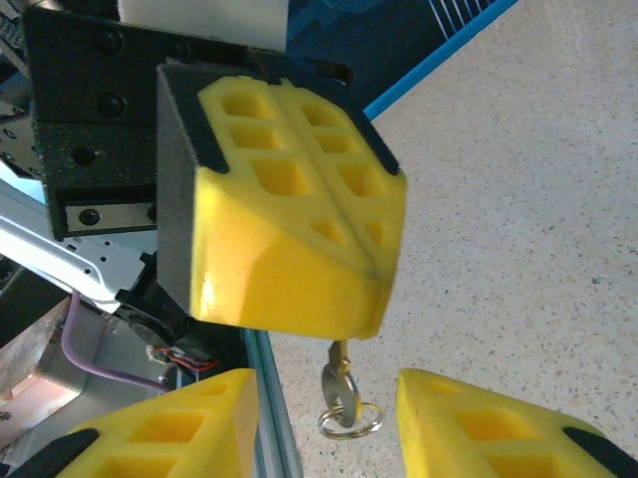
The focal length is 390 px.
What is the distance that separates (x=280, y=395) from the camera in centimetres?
40.0

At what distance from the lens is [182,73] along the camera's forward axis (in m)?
0.086

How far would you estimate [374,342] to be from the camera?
37.3 cm

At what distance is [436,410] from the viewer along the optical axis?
69 mm

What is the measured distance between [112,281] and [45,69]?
338mm

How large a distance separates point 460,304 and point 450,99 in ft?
1.144

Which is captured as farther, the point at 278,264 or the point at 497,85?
the point at 497,85

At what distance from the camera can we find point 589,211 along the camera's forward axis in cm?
32.6

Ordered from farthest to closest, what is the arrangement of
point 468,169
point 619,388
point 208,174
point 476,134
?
point 476,134 → point 468,169 → point 619,388 → point 208,174

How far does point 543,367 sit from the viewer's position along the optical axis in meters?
0.272

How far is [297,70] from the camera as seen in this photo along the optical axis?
0.109 m

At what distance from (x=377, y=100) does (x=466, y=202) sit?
377 millimetres

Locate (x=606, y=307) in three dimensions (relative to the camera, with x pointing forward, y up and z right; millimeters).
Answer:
(273, -45, 202)

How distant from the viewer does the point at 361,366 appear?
0.364m

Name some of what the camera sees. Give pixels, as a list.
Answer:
- key (340,383)
- small ring (352,421)

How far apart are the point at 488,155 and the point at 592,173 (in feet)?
0.373

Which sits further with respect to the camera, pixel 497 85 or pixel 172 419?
pixel 497 85

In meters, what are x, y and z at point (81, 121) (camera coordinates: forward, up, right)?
(0.100, 0.031, -0.062)
